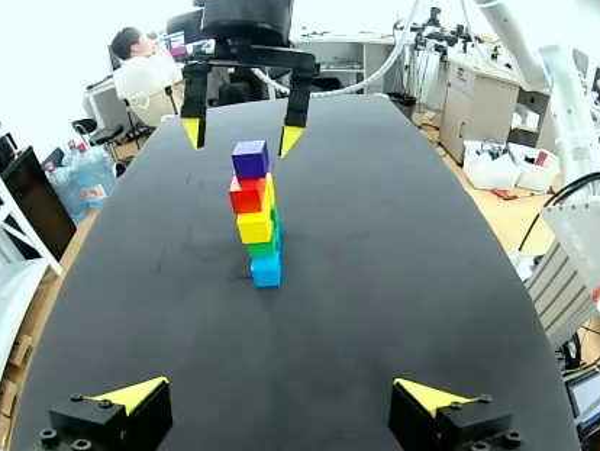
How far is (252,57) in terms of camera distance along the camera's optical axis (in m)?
0.262

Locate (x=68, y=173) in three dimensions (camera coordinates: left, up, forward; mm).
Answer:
(1581, 435, 1663)

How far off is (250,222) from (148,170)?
427mm

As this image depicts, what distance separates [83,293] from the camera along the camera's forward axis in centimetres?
36.0

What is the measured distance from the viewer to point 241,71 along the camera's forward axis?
233.7 cm

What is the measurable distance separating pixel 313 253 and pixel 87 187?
210.5 cm

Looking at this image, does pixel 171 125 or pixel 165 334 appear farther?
pixel 171 125

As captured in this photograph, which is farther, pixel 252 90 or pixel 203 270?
pixel 252 90

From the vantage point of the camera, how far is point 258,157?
0.981 ft

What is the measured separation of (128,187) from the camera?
565 mm

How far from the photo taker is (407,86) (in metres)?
2.590

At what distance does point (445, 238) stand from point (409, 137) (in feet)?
1.084

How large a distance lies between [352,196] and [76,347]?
1.523ft

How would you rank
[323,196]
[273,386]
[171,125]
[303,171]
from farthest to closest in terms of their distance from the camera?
[171,125], [303,171], [323,196], [273,386]

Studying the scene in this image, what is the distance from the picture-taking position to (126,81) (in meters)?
1.738

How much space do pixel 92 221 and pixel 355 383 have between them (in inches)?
86.44

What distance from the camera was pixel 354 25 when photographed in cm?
243.7

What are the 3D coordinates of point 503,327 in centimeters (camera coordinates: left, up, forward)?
(-24.9, -11.0, 29.4)

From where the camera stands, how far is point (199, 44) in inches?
93.10

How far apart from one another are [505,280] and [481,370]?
0.477 ft

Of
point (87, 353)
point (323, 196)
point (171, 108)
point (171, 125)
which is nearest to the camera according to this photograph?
point (87, 353)

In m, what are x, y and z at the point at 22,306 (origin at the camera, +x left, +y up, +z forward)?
(1.437, -0.354, 1.051)

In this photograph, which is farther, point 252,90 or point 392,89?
point 392,89
